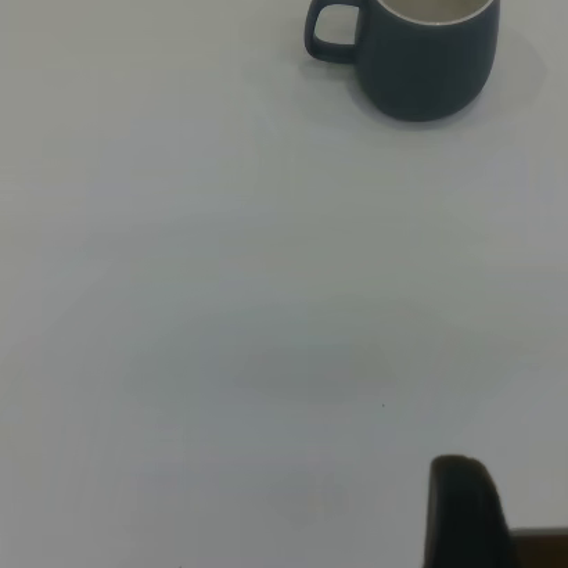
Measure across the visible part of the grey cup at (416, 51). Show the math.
Actual span ~ 12.7 cm
Edge pixels: (306, 51), (495, 51)
Apparent span = 495 - 306 = 189 px
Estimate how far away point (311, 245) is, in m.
0.535
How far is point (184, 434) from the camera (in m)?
0.481
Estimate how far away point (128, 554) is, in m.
0.452
